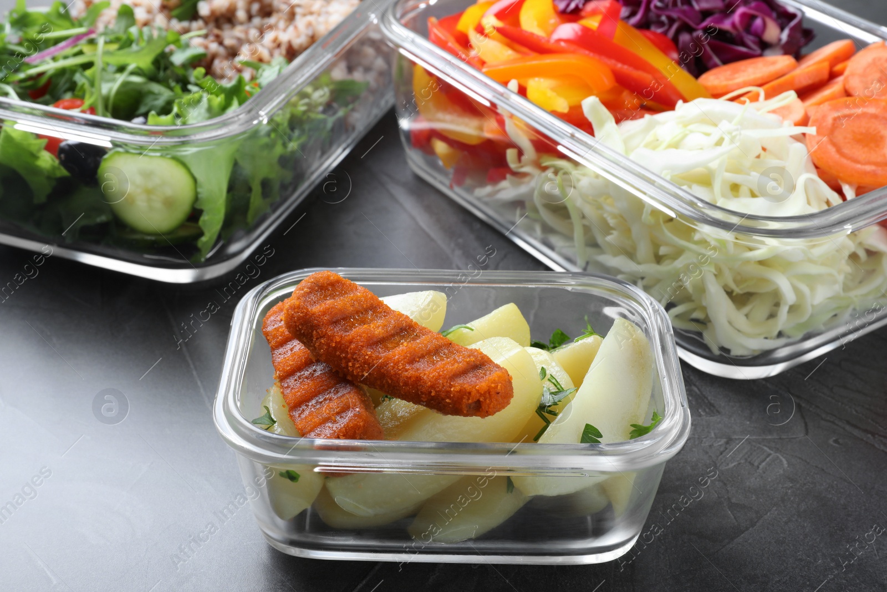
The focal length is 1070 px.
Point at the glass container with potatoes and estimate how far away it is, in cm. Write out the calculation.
Position in the image: (459, 461)
Edge pixels: (239, 458), (686, 398)
Span in pixels = √((686 - 239)² + (458 - 398)²) = 451 px
Real span ≈ 13.4 cm
Depth = focal length × real span / span in pixels = 1070 × 13.4 / 451 = 31.8 cm
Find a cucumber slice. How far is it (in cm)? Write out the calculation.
Position in the image: (147, 191)
Edge pixels: (98, 168), (190, 210)
Span in pixels = √((190 - 98)² + (210 - 168)²) = 101 px
Real span ≈ 3.9 cm
Depth = focal length × real span / span in pixels = 1070 × 3.9 / 101 = 41.3 cm
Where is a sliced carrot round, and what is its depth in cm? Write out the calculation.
Position in the image: (746, 74)
Edge pixels: (700, 84), (796, 62)
Span in pixels = √((796 - 700)² + (84 - 62)²) = 98 px
Real span ≈ 4.3 cm
Depth = focal length × real span / span in pixels = 1070 × 4.3 / 98 = 46.9 cm
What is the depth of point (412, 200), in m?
0.48
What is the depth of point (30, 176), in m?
0.43
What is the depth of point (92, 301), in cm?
43.0
